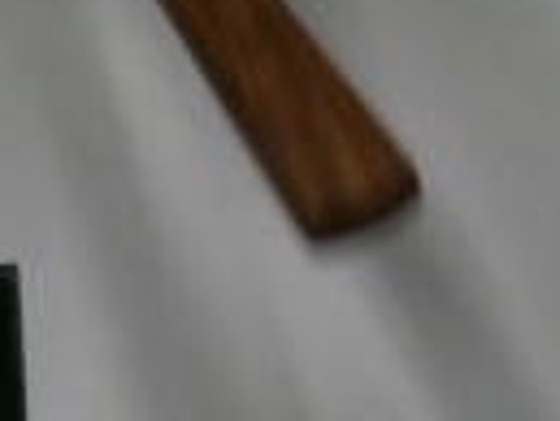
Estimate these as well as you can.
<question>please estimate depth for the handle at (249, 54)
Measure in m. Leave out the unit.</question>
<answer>0.127</answer>
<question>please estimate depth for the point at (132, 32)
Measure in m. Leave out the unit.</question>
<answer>0.220</answer>
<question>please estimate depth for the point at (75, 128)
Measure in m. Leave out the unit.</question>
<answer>0.205</answer>
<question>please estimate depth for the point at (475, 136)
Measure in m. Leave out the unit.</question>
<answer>0.195</answer>
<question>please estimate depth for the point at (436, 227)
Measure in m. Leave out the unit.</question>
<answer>0.183</answer>
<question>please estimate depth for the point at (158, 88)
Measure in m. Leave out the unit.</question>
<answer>0.209</answer>
